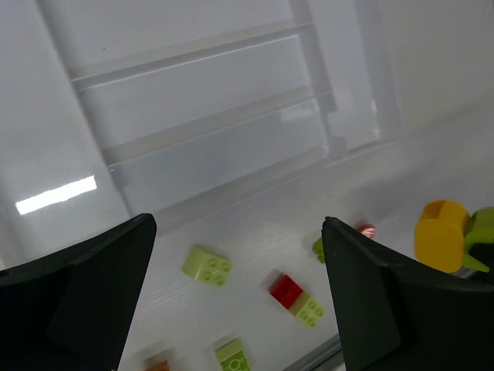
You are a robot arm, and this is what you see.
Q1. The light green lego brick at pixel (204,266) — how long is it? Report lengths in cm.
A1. The maximum extent of the light green lego brick at pixel (204,266) is roughly 5.0 cm.

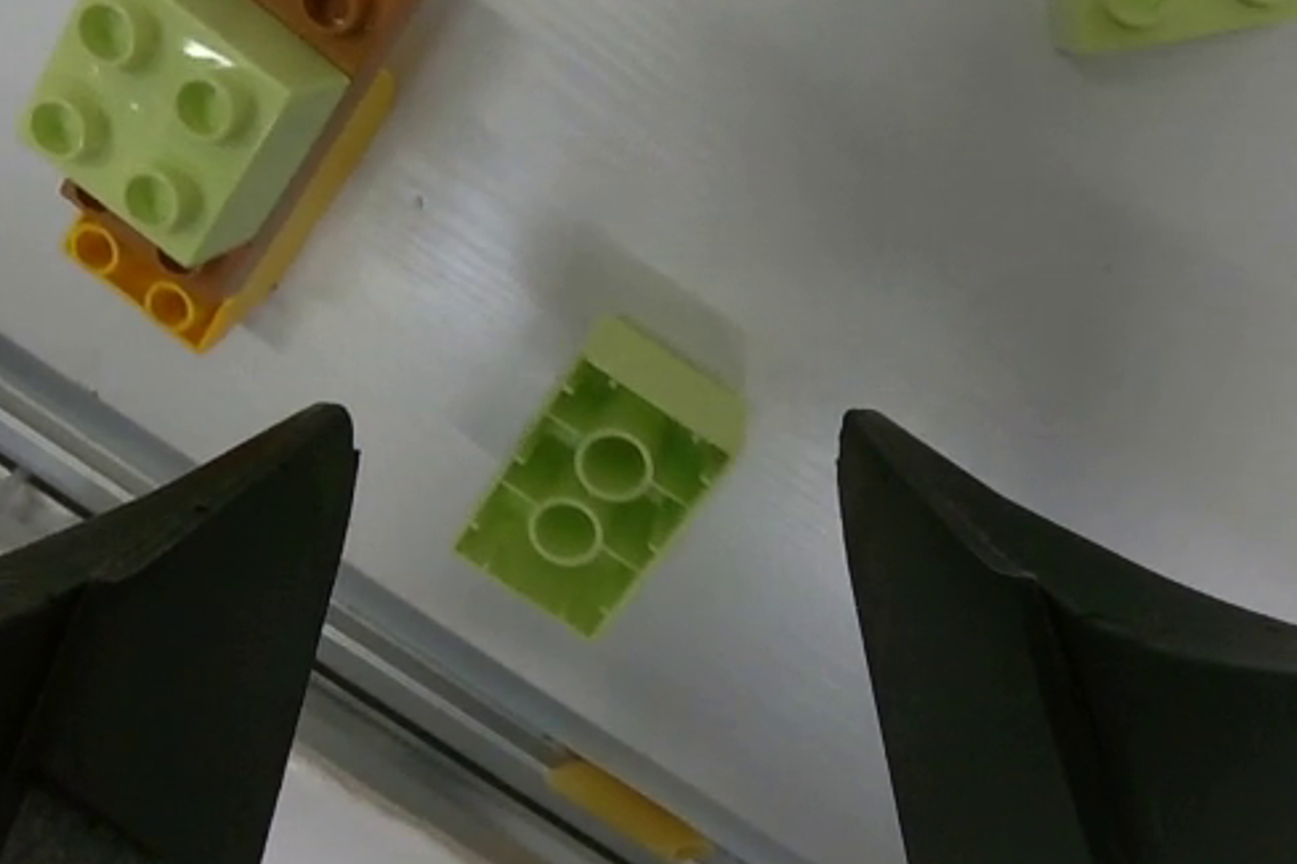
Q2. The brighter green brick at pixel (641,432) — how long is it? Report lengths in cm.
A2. The maximum extent of the brighter green brick at pixel (641,432) is roughly 4.9 cm.

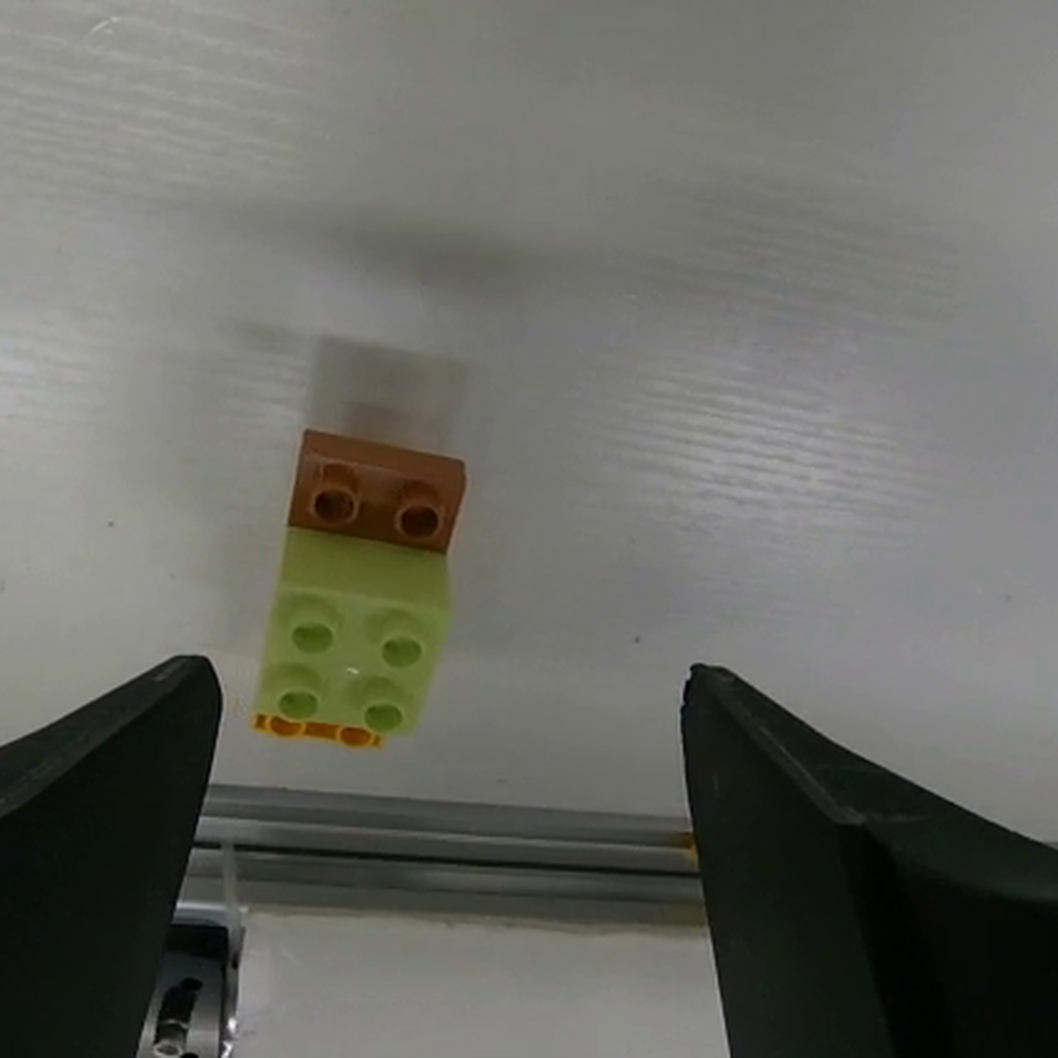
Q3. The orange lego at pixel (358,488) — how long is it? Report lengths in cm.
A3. The maximum extent of the orange lego at pixel (358,488) is roughly 3.1 cm.

